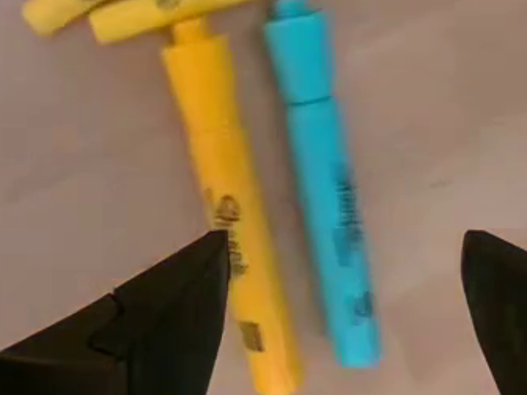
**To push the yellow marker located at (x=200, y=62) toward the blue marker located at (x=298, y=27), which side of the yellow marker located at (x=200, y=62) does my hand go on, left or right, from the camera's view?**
Left

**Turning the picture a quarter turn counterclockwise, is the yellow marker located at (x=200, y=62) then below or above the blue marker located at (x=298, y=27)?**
Below

